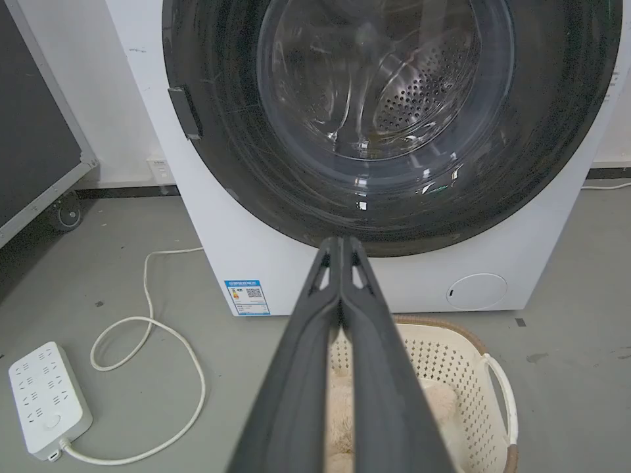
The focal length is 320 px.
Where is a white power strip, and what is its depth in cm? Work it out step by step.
Pixel: (46, 401)
Edge pixels: (18, 415), (80, 389)
Size in pixels = sqrt((80 - 18)^2 + (415 - 389)^2) = 67 px
True size ≈ 10.9 cm
Depth = focal length * true size / size in pixels = 320 * 10.9 / 67 = 52.1 cm
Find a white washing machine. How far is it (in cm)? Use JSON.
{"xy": [247, 257], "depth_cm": 56.2}
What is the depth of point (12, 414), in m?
0.563
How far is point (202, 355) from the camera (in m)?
0.641
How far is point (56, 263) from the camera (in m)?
0.898
